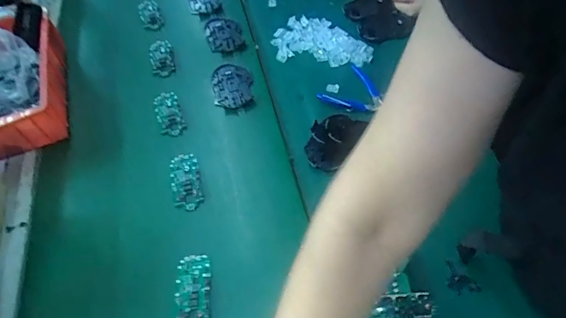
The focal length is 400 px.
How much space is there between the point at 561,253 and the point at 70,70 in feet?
2.69

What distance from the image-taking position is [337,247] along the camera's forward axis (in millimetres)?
313

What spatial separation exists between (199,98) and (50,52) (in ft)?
0.94

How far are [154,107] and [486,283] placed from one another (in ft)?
1.91

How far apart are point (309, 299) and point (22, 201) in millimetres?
509

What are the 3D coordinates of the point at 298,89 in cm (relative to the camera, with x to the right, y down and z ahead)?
(2.8, -12.3, 71.4)

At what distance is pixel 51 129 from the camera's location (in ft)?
2.12

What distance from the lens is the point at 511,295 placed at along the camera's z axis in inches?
19.26

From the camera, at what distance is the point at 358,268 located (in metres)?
0.32

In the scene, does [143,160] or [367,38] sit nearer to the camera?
[143,160]

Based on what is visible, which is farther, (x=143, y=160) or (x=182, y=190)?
(x=143, y=160)

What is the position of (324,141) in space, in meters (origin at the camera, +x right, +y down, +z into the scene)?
(0.061, -0.025, 0.593)

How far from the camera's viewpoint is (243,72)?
0.76 m

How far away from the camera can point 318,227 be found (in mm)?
322

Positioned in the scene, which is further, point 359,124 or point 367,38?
point 367,38

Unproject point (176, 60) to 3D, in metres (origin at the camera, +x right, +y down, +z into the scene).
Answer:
(-0.211, -0.194, 0.800)

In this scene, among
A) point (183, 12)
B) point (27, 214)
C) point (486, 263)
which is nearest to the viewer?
point (486, 263)

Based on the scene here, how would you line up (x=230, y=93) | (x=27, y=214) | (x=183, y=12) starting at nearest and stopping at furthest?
(x=27, y=214), (x=230, y=93), (x=183, y=12)

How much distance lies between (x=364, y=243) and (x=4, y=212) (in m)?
0.54

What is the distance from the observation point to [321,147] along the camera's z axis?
599 mm

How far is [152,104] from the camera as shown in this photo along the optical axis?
0.72 meters

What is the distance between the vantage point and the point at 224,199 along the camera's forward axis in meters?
0.61

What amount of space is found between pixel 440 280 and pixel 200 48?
614mm
